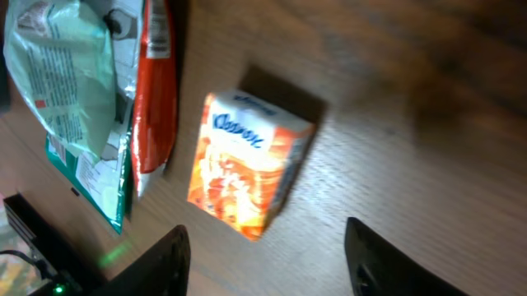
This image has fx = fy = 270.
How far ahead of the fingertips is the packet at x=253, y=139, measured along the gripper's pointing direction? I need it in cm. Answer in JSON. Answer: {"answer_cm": 4.7}
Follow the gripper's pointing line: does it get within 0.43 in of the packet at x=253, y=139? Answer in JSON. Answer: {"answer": false}
